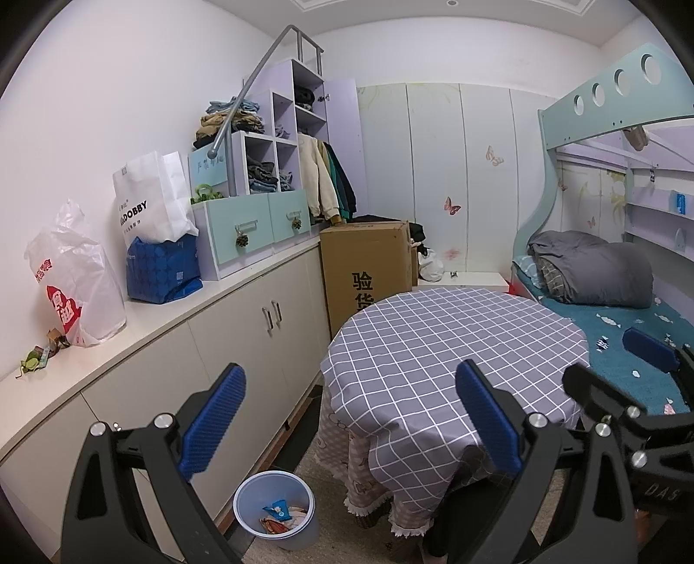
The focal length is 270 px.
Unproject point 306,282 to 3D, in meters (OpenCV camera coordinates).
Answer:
(-0.211, -0.039, 1.324)

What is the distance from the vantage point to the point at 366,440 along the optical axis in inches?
15.25

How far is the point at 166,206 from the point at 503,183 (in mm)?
1993

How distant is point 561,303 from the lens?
1125 millimetres

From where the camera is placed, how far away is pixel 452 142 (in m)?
1.60

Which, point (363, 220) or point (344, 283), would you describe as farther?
point (363, 220)

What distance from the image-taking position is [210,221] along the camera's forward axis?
83.1cm

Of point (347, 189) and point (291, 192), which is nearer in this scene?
point (291, 192)

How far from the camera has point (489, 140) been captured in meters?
1.51

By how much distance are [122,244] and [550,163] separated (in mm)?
2559

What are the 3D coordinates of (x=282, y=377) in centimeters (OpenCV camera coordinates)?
(-29.5, 38.7, 112.3)

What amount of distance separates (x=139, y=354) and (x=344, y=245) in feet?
3.54

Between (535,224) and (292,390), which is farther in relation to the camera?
(535,224)

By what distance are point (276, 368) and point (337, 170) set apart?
48.92 inches

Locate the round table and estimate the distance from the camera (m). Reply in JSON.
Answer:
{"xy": [456, 329], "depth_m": 0.563}

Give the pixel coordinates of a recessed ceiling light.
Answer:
(451, 2)

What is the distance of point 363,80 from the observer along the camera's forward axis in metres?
1.59

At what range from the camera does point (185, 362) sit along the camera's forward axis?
2.069 feet

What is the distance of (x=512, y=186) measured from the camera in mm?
1573
